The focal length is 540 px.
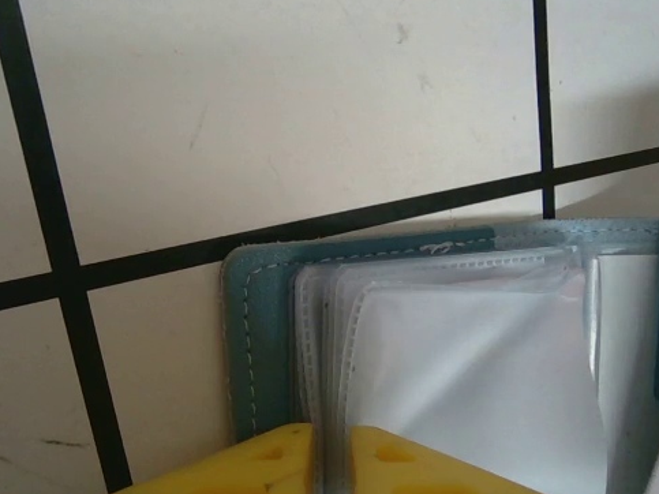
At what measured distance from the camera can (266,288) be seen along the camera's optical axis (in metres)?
0.09

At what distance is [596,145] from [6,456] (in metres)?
0.13

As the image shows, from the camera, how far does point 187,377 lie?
0.09 m

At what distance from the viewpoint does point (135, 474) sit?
0.289 ft

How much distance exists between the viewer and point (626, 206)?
136mm

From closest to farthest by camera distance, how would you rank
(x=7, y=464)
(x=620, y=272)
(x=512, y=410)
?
(x=7, y=464) < (x=512, y=410) < (x=620, y=272)

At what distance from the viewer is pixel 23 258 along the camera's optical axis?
7.7 centimetres

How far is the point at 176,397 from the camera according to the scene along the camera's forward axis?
89 mm

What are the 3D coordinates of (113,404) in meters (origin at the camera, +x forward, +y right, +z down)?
(0.085, -0.034, 0.025)

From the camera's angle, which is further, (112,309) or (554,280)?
(554,280)

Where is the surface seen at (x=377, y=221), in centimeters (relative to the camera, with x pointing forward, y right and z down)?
(10.3, 0.9, -0.5)

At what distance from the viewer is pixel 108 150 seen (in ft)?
0.26

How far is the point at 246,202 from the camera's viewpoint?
0.298 ft

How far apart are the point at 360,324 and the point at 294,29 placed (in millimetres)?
51

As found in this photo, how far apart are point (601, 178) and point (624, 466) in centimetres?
7.4

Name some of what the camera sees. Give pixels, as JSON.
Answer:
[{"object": "clear sleeves", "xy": [461, 374]}]

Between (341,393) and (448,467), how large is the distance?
0.081 feet

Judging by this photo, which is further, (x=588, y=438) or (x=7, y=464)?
(x=588, y=438)
